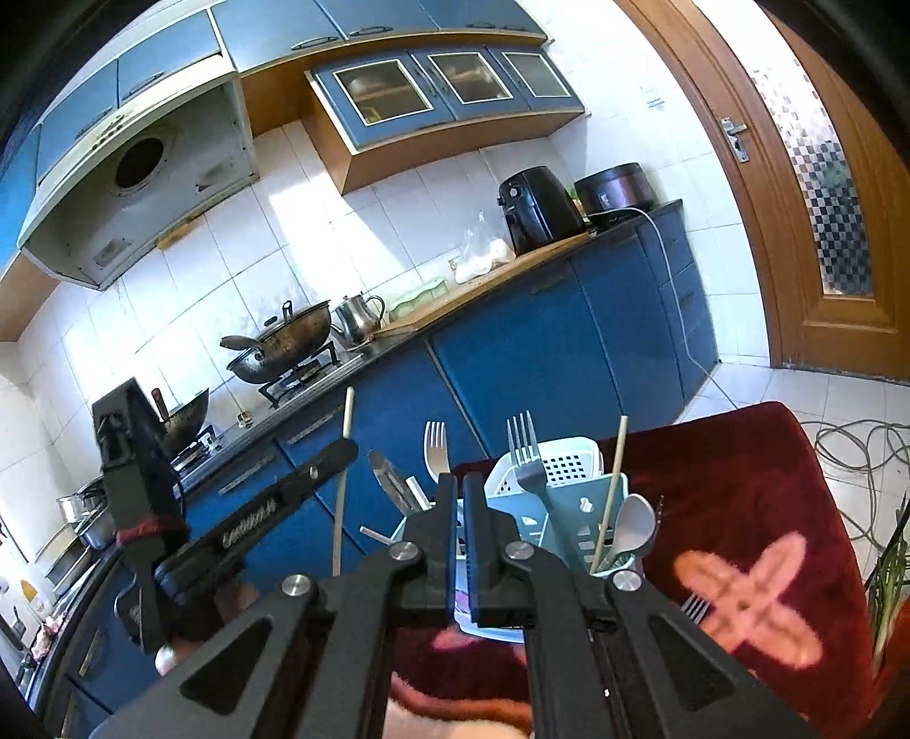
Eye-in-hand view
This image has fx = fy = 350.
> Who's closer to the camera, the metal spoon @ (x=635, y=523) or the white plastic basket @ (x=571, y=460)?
the metal spoon
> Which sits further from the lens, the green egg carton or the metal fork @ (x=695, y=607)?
the green egg carton
